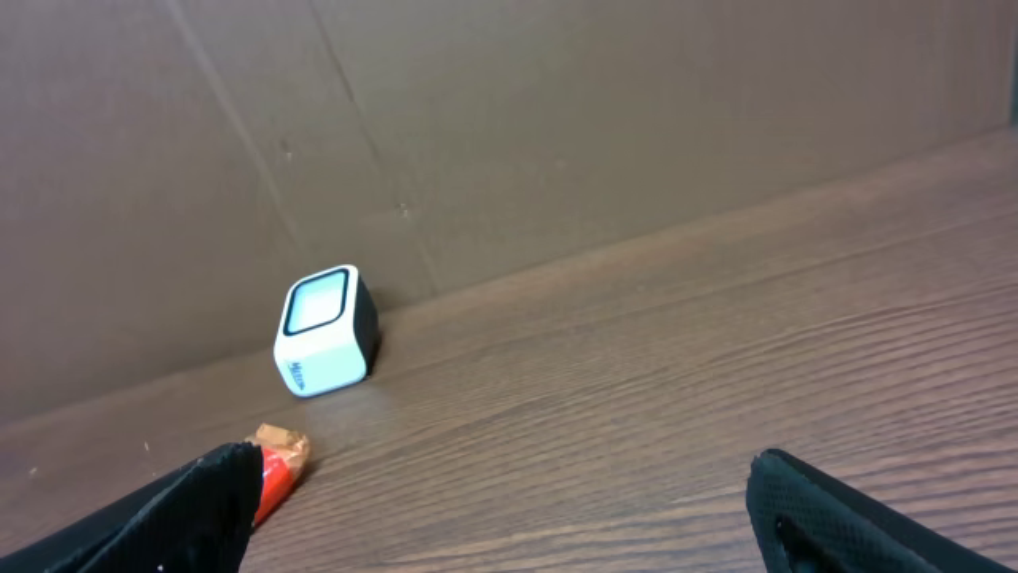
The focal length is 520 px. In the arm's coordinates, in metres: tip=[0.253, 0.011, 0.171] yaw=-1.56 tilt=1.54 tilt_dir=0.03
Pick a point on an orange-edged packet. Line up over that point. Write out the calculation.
Orange-edged packet: pixel (283, 444)
Spot straight below the gripper: below the image
Gap right in the image: about -0.260 m
Gap up in the image: about 0.258 m
Image right, in the arm's axes = (cos(yaw), sin(yaw)) = (cos(-1.56), sin(-1.56)) = (0.011, -1.000)
Image up, in the arm's axes = (-sin(yaw), cos(yaw)) = (1.000, 0.011)
Move = gap right * image right + gap up * image up = -0.260 * (0.011, -1.000) + 0.258 * (1.000, 0.011) = (0.255, 0.263) m
Goal = tip + move = (0.253, 0.011) + (0.255, 0.263) = (0.508, 0.274) m
Length of the move = sqrt(0.255^2 + 0.263^2) = 0.366 m
Lined up before the move (within 0.02 m)? 0.366 >= 0.02, so no
